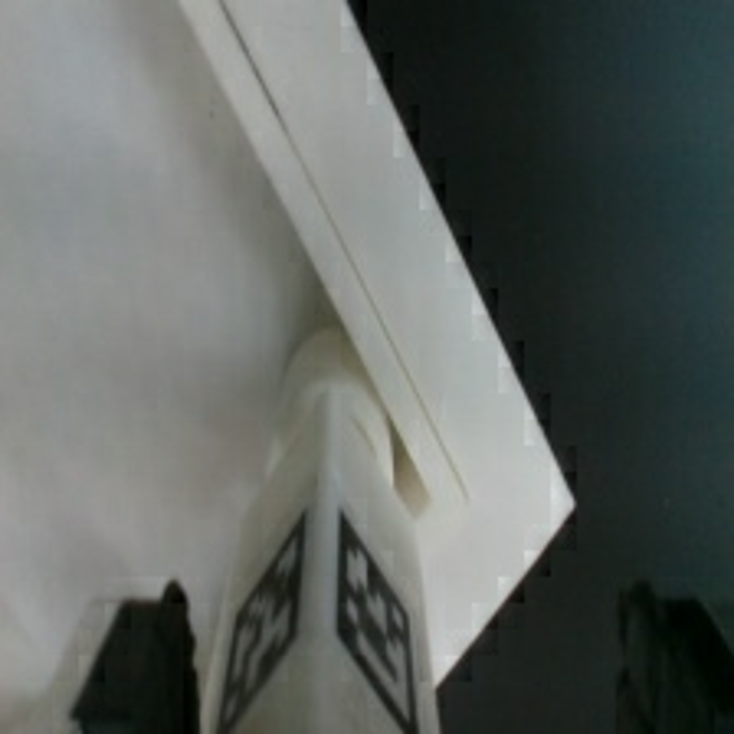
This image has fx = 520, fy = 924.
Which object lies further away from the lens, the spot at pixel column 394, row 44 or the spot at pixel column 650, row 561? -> The spot at pixel column 650, row 561.
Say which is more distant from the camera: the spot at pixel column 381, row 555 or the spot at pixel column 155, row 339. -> The spot at pixel column 155, row 339.
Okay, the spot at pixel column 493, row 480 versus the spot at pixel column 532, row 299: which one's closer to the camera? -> The spot at pixel column 493, row 480.
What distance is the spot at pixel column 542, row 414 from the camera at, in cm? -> 16.4 cm.
